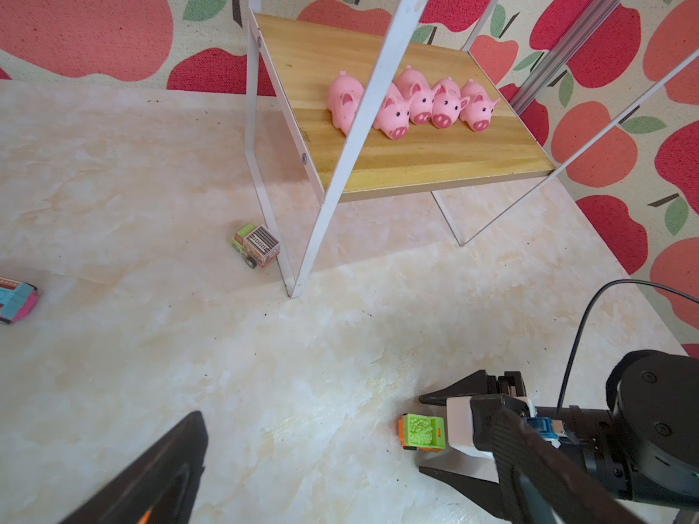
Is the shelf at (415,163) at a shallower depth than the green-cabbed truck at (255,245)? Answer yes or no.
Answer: Yes
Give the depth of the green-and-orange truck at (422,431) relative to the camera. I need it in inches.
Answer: 11.3 in
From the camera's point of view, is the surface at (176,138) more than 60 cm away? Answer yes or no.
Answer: No
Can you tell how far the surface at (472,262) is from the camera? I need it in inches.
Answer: 17.9 in
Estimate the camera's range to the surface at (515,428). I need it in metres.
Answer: 0.083 m
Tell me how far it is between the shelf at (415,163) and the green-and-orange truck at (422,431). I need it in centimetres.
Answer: 23.5 cm
